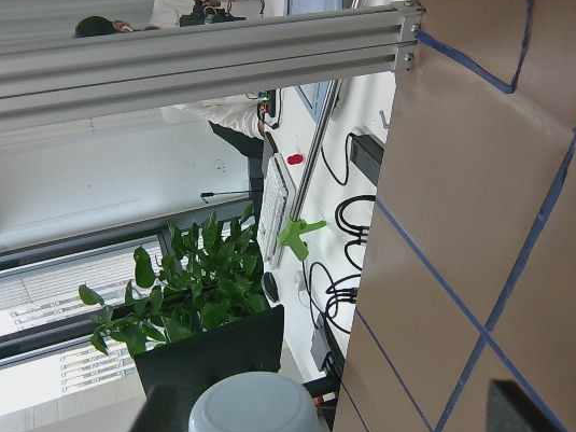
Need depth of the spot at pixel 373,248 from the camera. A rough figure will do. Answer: 29 inches.
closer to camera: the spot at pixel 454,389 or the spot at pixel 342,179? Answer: The spot at pixel 454,389.
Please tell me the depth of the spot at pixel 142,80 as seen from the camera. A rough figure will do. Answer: 17 inches.
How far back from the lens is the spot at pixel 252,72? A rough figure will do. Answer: 18 inches.
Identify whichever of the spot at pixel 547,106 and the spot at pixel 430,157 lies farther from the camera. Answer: The spot at pixel 430,157.
